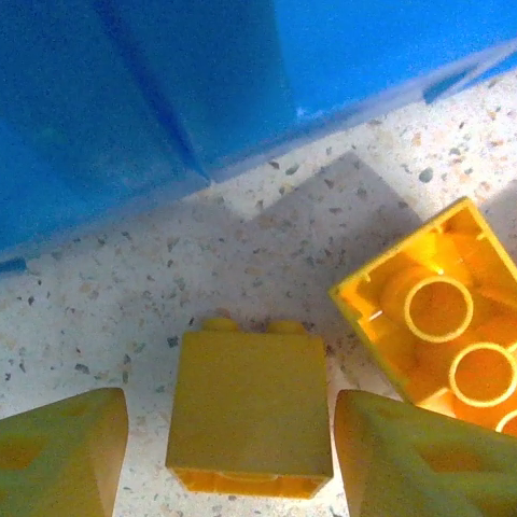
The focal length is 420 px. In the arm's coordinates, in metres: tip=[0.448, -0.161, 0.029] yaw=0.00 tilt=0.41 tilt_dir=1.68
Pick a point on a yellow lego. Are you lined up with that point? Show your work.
Yellow lego: at (250, 430)
Spot straight below the gripper: (228, 411)
Error right in the picture: about 0.004 m
Error up in the picture: about 0.001 m
Picture right, in the arm's axes = (cos(yaw), sin(yaw)) = (cos(0.00), sin(0.00)) = (1.000, 0.000)
Picture up, in the arm's axes = (-sin(yaw), cos(yaw)) = (0.000, 1.000)
Move = error right * picture right + error up * picture up = 0.004 * (1.000, 0.000) + 0.001 * (0.000, 1.000) = (0.004, 0.001) m
Goal = tip + move = (0.448, -0.161) + (0.004, 0.001) = (0.452, -0.160) m
Distance to move = sqrt(0.004^2 + 0.001^2) = 0.004 m
Lined up (within 0.02 m)? 0.004 < 0.02, so yes
